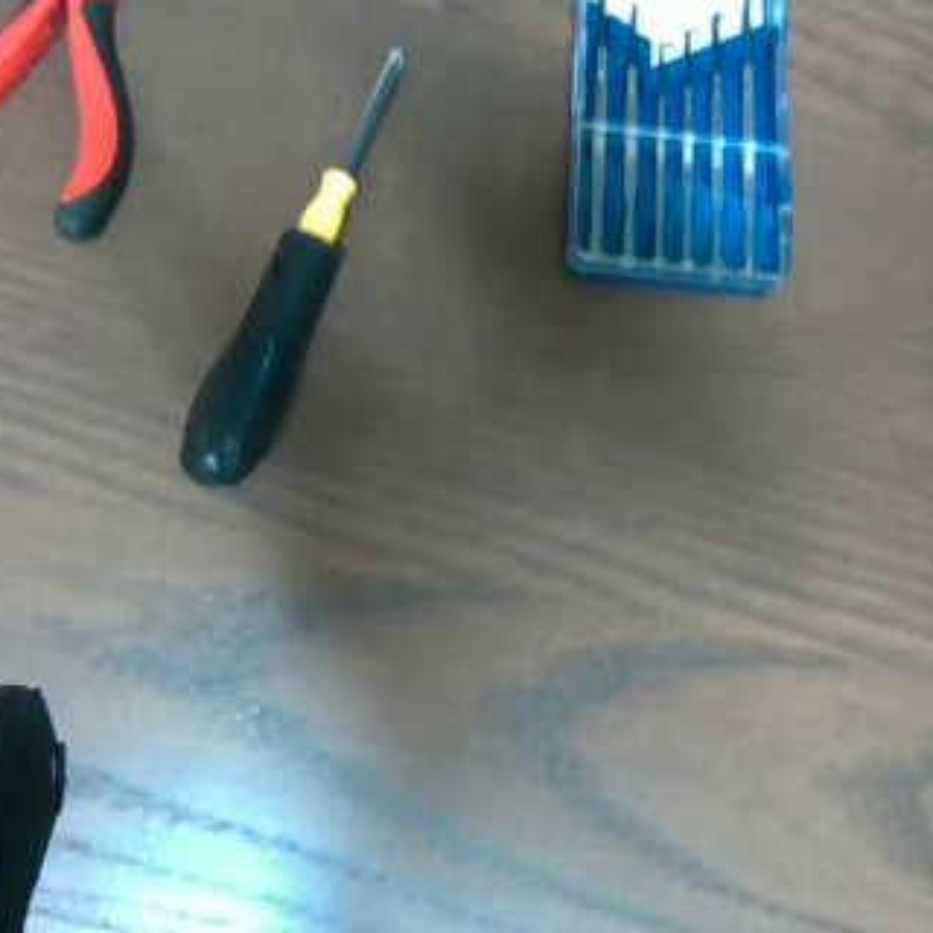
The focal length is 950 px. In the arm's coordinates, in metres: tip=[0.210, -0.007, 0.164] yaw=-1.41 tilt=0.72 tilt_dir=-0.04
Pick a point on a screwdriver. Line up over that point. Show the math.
Screwdriver: at (234, 421)
Where the gripper would land: (414, 683)
Offset right in the picture ≈ -0.053 m
Offset up in the picture ≈ 0.069 m
Picture right, in the arm's axes = (cos(yaw), sin(yaw)) = (cos(-1.41), sin(-1.41)) = (0.160, -0.987)
Picture up, in the arm's axes = (-sin(yaw), cos(yaw)) = (0.987, 0.160)
Move = offset right × picture right + offset up × picture up = -0.053 × (0.160, -0.987) + 0.069 × (0.987, 0.160) = (0.060, 0.063) m
Target = tip + move = (0.210, -0.007) + (0.060, 0.063) = (0.270, 0.056) m
Length of the move = √(0.060² + 0.063²) = 0.087 m
Lined up before moving (within 0.02 m)? 0.087 ≥ 0.02, so no
